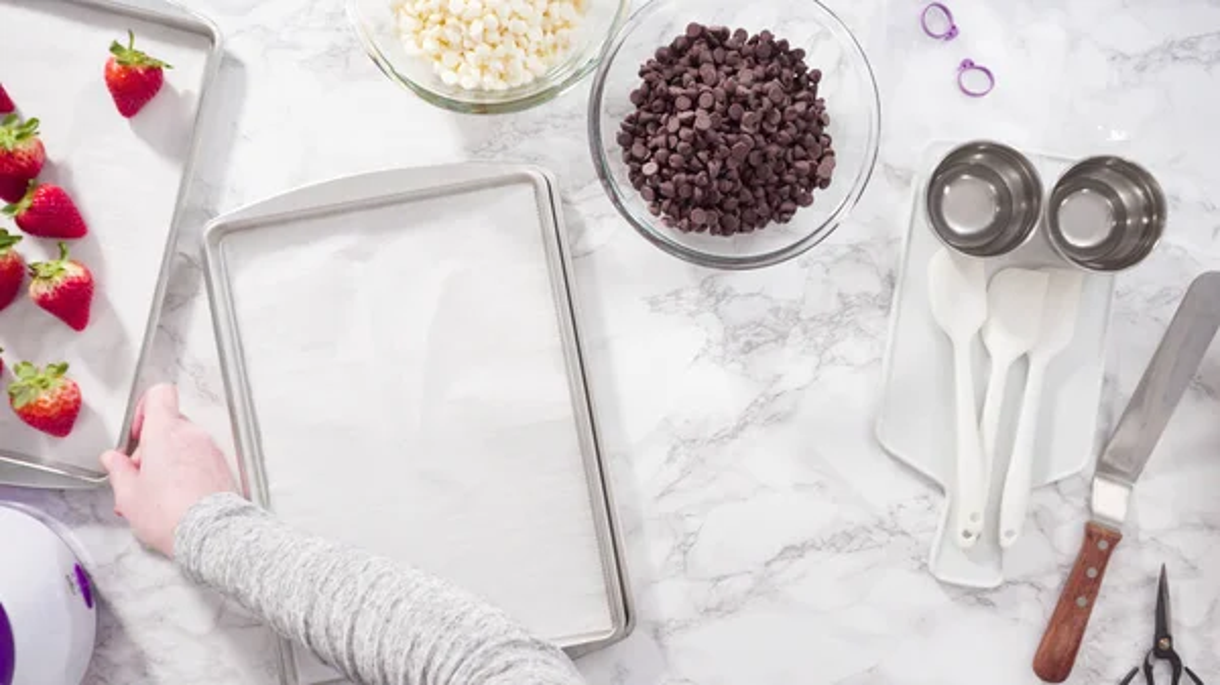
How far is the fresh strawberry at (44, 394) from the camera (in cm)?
101.0
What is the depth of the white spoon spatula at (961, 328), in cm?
100.5
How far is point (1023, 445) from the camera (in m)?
0.998
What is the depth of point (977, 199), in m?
1.006
